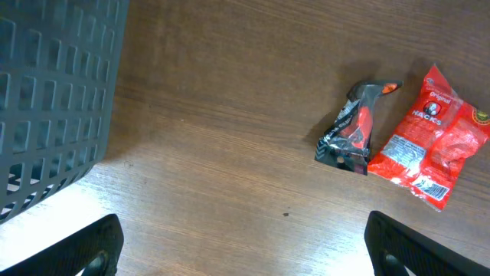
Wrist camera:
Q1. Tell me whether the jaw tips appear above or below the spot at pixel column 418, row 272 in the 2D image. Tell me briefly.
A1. In the 2D image, the jaw tips are above the spot at pixel column 418, row 272.

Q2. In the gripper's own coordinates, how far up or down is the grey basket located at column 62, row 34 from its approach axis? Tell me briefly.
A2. Move 5.8 centimetres up.

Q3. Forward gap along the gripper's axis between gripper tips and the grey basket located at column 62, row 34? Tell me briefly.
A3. About 17.2 centimetres.

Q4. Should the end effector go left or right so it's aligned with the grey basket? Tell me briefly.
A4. Should be left.

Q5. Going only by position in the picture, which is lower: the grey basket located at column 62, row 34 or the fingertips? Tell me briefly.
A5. In the picture, the fingertips appear lower than the grey basket located at column 62, row 34.

